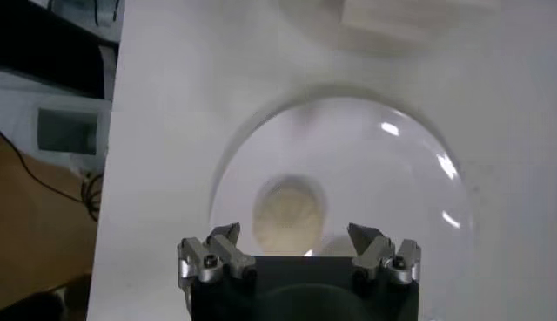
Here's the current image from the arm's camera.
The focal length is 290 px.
How far is the plate seen at [418, 175] from me, looking through this camera?
A: 0.36 m
B: 0.25 m
A

Give the depth of pixel [298, 28] relative to the camera.
A: 0.37 m
B: 0.08 m
C: 0.80 m
D: 0.17 m
A

Need the closer of pixel [365, 136] and pixel [19, 260] to the camera.
A: pixel [365, 136]
B: pixel [19, 260]
A

Taking depth into account, what's the distance between the plate seen at [418, 175] and pixel [371, 185]?
A: 0.09 m
B: 0.06 m
C: 0.20 m
D: 0.13 m
B

What's the camera depth reading for pixel [371, 185]?
A: 0.63 m
B: 0.36 m
B

